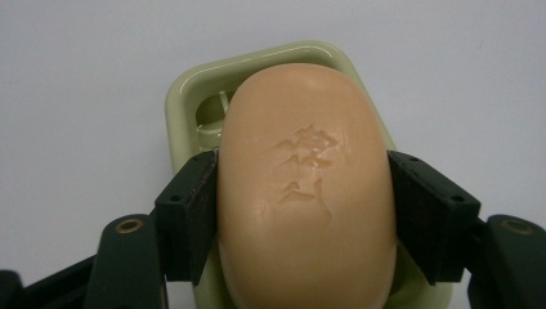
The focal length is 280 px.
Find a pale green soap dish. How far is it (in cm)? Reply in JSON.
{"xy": [201, 90], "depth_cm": 12.8}
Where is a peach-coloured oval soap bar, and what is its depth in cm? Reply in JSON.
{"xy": [308, 233], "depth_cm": 7.1}
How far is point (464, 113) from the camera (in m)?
0.149
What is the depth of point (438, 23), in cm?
17.4
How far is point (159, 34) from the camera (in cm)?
17.6
